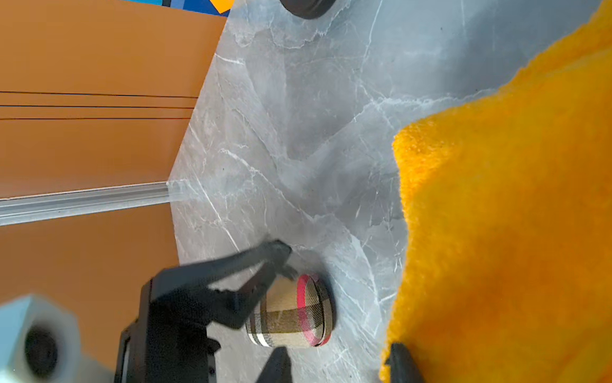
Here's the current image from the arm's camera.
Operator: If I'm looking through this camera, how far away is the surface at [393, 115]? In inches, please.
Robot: Close to 9.3 in.
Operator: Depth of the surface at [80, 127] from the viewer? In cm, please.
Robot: It's about 68.2 cm away.
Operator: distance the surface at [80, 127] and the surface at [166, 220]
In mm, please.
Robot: My estimate is 370 mm.
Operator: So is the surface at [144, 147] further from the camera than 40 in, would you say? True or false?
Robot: False
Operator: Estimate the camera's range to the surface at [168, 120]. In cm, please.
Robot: 73.3 cm or so.
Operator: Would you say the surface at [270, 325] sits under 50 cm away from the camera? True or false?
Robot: True
